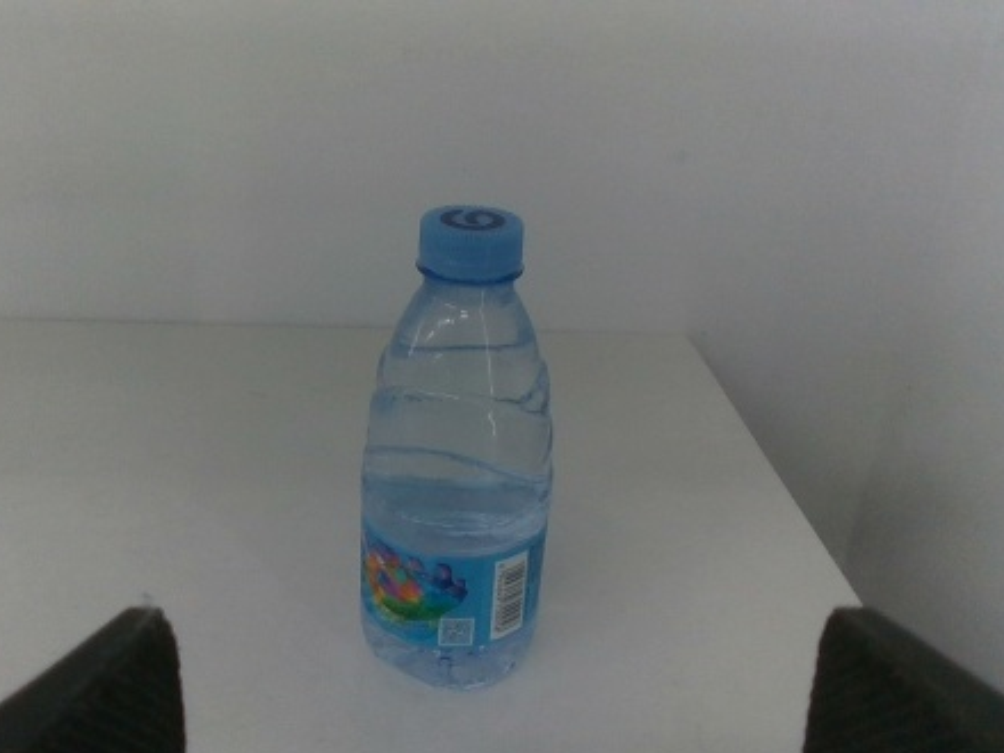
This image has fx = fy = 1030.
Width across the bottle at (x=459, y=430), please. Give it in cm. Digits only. 6.1
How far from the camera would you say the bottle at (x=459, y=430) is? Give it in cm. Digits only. 32.5
